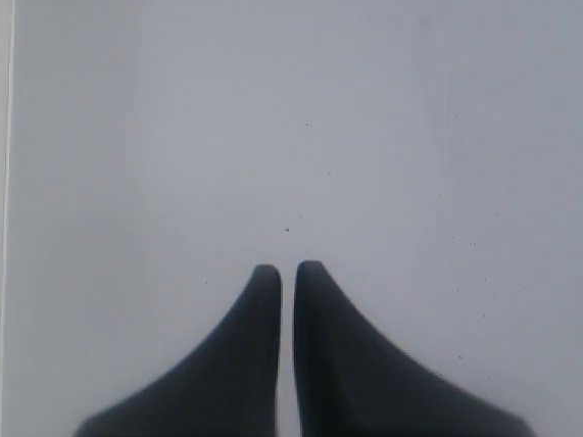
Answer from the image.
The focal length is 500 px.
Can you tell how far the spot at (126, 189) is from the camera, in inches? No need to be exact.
About 27 in from the camera.
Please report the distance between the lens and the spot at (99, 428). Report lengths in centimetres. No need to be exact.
Close to 6 cm.
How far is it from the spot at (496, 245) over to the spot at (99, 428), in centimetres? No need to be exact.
Looks like 68 cm.
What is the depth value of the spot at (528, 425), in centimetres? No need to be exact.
About 62 cm from the camera.
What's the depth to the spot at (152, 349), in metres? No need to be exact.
I'd say 0.67 m.
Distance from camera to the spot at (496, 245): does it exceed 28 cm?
Yep.
